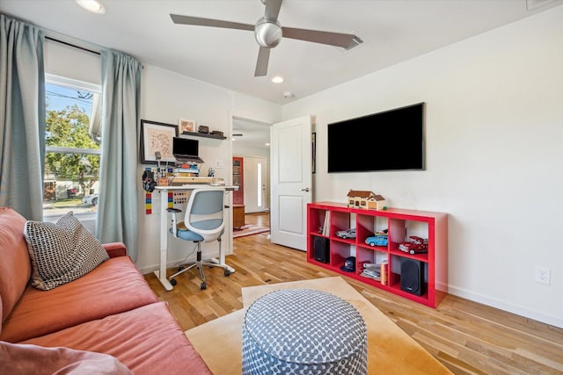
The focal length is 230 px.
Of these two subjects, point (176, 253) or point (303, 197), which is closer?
point (176, 253)

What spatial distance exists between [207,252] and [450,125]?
10.4 ft

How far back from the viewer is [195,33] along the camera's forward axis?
81.4 inches

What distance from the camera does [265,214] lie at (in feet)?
24.9

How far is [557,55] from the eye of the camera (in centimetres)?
175

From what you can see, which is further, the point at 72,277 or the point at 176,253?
the point at 176,253

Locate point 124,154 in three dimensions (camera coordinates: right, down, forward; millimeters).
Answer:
(-1634, -348, 2414)

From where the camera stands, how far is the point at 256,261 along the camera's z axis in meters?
3.08

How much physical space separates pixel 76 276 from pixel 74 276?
0.01 m

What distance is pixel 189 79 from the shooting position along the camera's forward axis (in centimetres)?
296

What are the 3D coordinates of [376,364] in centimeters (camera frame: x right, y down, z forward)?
(54, 101, 131)

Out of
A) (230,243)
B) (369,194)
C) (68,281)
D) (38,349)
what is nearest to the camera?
(38,349)

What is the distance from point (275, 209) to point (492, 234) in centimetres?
270

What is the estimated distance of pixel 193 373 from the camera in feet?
2.39

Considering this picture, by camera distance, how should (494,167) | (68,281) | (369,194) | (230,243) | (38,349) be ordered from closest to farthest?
(38,349) < (68,281) < (494,167) < (369,194) < (230,243)

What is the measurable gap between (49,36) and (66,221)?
5.84ft

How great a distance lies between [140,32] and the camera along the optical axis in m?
2.07

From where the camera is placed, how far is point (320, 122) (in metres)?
3.45

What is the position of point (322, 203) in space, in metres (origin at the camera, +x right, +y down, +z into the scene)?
(0.56, 0.22, 3.18)

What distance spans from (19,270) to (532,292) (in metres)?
3.38

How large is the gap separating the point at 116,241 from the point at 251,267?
1457mm

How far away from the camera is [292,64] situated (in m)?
2.62

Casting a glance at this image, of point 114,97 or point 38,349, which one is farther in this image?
point 114,97
